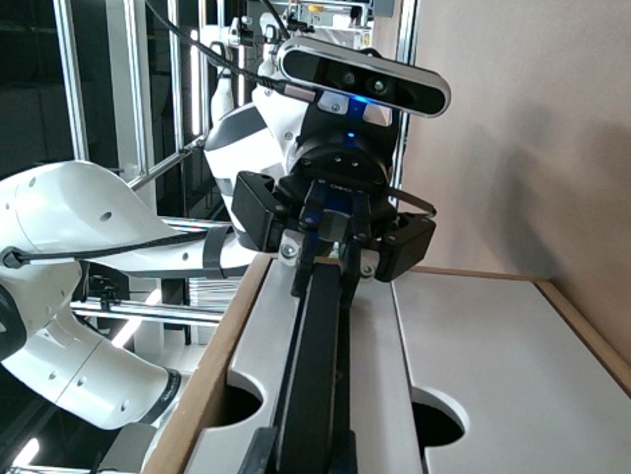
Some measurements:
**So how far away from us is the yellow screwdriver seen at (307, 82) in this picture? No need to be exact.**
I can't find the yellow screwdriver in this picture.

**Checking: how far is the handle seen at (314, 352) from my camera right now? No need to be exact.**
0.18 metres

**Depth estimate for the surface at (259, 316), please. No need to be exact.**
0.26 metres

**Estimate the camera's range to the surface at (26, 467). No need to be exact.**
1.74 metres

